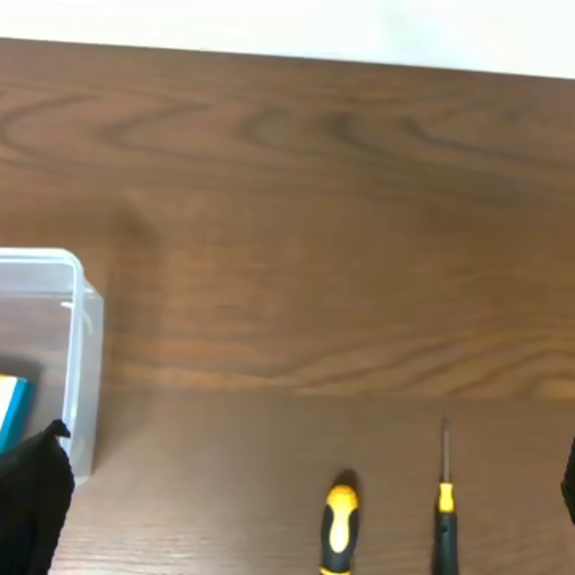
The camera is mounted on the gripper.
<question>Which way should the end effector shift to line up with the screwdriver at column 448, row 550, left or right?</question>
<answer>Right.</answer>
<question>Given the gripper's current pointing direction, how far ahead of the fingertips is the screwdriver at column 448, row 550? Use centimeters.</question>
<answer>22.6 centimetres.</answer>
